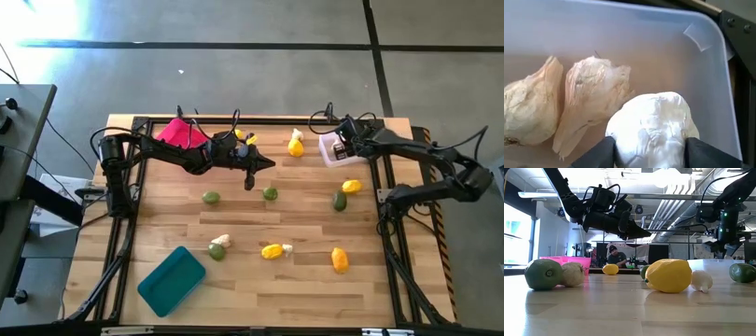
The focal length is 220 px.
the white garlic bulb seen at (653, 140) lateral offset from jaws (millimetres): left by 2
